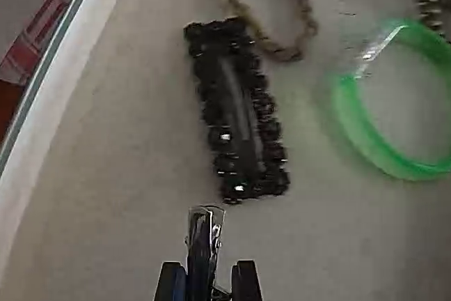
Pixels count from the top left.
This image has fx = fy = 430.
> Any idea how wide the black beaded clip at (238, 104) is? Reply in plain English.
Maybe 0.029 m.
